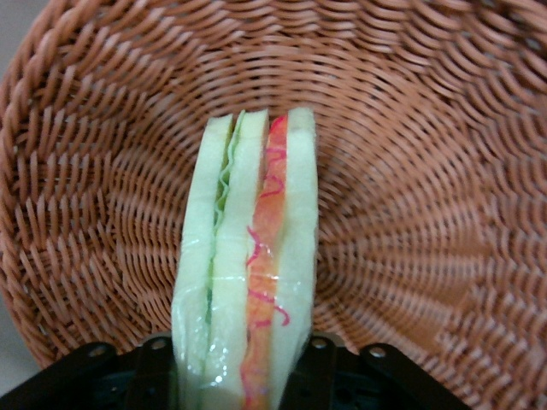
Question: What's the camera's distance to the reddish-brown wicker basket seen at x=410, y=171?
Answer: 16.8 cm

Question: What's the camera's distance to point x=126, y=213?
Answer: 19.6 cm

Question: What's the camera's distance to the sandwich seen at x=249, y=257?
Answer: 11.2 cm

Question: What's the camera's distance to point x=455, y=204?
Answer: 17.0 cm

Question: What's the camera's distance to point x=373, y=144?
Answer: 16.7 cm

